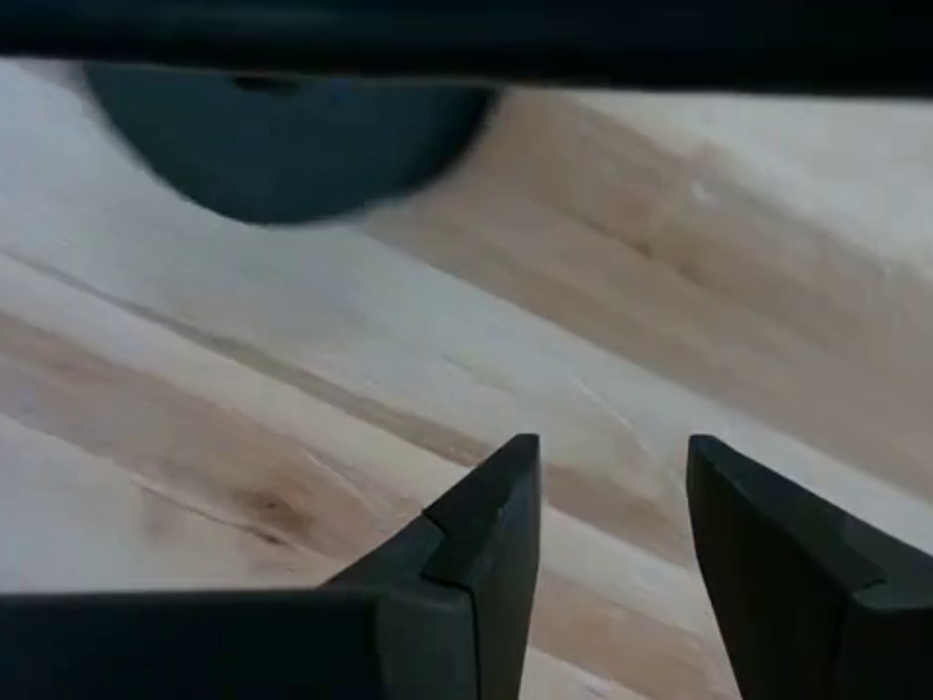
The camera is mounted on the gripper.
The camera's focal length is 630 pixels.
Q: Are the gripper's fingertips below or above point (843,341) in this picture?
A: Below
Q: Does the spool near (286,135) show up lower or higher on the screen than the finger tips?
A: Higher
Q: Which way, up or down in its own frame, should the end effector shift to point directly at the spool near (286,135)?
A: Up
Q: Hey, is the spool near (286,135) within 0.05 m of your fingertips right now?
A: No
